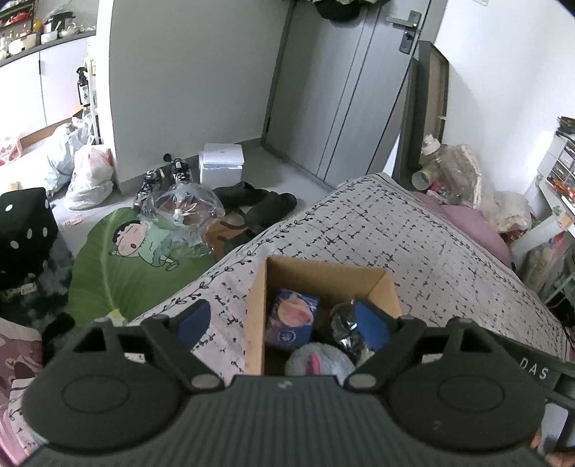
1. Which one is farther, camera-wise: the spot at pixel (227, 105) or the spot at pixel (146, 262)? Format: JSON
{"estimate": "spot at pixel (227, 105)"}
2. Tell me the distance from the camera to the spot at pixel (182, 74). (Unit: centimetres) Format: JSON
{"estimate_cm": 94.6}
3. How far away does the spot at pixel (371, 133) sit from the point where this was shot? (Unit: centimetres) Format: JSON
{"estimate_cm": 114.4}
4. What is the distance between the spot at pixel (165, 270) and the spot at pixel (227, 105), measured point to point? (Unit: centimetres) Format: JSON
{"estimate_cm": 90.0}
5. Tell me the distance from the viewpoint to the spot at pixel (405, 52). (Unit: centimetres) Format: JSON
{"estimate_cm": 83.0}
